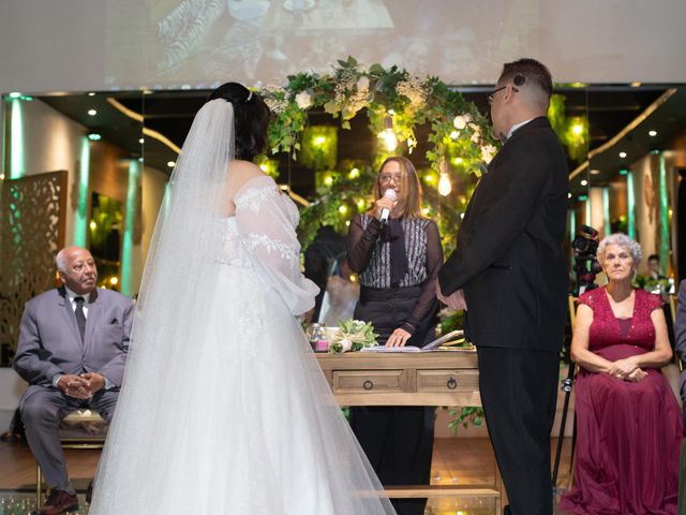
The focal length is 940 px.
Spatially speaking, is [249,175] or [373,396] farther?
[373,396]

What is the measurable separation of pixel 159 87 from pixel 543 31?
10.3ft

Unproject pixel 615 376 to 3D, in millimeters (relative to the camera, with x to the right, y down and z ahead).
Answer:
(1532, 665, 5285)

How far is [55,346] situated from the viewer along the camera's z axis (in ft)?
18.1

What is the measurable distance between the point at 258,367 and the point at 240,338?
0.39ft

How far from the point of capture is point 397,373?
13.9ft

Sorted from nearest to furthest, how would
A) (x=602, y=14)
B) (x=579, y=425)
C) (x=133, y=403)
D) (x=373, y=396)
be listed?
1. (x=133, y=403)
2. (x=373, y=396)
3. (x=579, y=425)
4. (x=602, y=14)

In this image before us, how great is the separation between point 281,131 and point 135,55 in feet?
9.85

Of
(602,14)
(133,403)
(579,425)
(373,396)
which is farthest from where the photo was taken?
(602,14)

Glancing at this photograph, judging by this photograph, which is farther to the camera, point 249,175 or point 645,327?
point 645,327

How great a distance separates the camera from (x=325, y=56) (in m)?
7.60

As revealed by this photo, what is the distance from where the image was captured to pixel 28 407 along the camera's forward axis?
5230 mm

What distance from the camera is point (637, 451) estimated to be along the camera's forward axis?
5.04 metres

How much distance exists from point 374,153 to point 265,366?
431 cm

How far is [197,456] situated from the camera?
3.08 metres

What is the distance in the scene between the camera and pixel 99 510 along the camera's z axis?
309 centimetres

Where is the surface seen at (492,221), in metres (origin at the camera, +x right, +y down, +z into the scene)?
(0.53, -0.13, 3.33)

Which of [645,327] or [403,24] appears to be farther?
[403,24]

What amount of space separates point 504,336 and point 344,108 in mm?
2197

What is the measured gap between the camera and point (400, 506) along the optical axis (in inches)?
183

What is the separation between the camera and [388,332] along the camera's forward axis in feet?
15.5

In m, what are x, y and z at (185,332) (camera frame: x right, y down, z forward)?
(-0.54, 0.25, 3.21)

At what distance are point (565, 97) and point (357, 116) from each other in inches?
66.0
